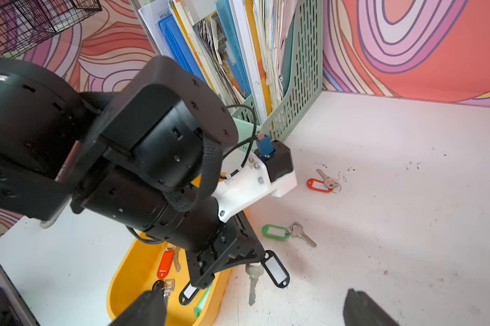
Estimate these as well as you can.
Which side of centre would the shallow yellow plastic storage box at pixel <134, 279> appear on in a copy of this photo wrongly mirrored left-to-right once, right or left? right
If the shallow yellow plastic storage box at pixel <134, 279> gets towed away from the middle of the image, which side goes last, right or left? right
Looking through the wrist camera, on which side of the gripper would you not find the red-tagged key at pixel <317, 185>: left or right? left
